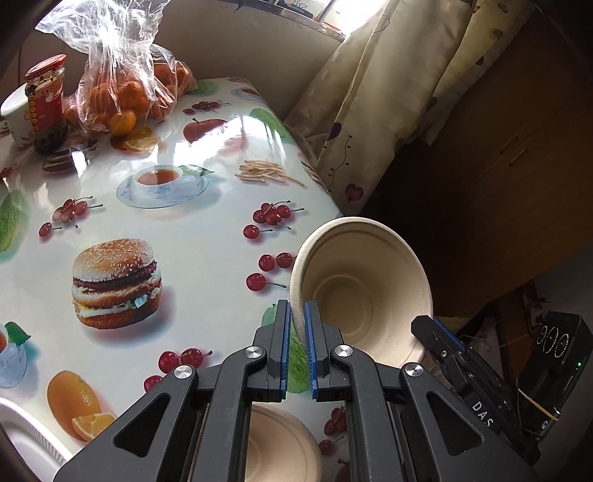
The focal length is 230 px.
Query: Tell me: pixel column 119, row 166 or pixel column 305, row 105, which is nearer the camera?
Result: Pixel column 119, row 166.
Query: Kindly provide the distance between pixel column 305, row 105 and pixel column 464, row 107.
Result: ~60.0cm.
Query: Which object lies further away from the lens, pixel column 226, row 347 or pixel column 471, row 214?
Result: Pixel column 471, row 214.
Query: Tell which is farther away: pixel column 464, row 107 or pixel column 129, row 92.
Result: Pixel column 464, row 107.
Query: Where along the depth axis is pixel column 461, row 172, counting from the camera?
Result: ~62.0cm.
